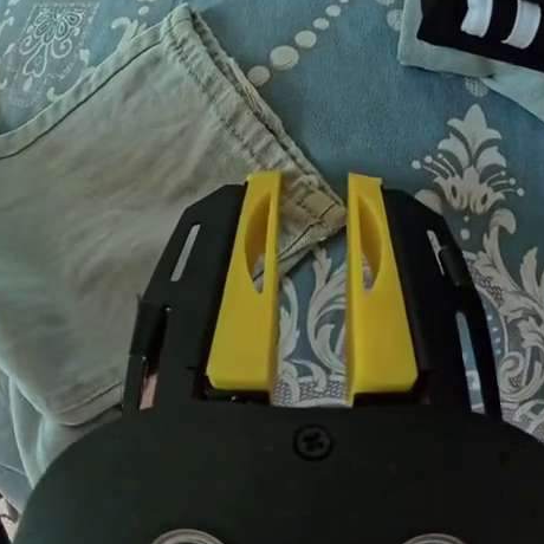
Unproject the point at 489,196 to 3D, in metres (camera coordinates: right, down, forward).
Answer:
(0.123, -0.037, 0.159)

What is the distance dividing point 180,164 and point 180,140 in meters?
0.016

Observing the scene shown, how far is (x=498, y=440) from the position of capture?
0.159ft

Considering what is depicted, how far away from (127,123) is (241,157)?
0.291ft

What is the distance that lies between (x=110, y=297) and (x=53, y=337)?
65mm

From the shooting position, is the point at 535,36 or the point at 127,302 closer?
the point at 535,36

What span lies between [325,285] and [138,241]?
11.7cm

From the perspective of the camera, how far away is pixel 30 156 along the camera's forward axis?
21.5 cm

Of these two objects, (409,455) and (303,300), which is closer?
(409,455)

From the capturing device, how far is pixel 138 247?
20.3cm

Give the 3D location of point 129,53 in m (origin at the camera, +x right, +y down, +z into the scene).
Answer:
(-0.110, -0.149, 0.195)

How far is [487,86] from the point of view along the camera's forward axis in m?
0.151

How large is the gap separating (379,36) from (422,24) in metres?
0.053

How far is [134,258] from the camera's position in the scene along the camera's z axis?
0.204 m

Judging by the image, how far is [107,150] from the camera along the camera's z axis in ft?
0.665

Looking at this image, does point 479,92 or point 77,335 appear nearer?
point 479,92

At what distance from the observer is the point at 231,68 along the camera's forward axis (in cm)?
18.1

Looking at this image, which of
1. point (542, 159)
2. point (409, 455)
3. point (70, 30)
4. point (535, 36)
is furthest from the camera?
point (70, 30)

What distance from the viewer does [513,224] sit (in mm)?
158

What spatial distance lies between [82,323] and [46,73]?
204 millimetres

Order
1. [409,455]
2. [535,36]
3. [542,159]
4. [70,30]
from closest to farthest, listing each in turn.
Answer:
[409,455] → [535,36] → [542,159] → [70,30]

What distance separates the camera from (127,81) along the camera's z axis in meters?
0.197

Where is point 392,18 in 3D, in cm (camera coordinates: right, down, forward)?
(7.4, -15.8, 15.9)
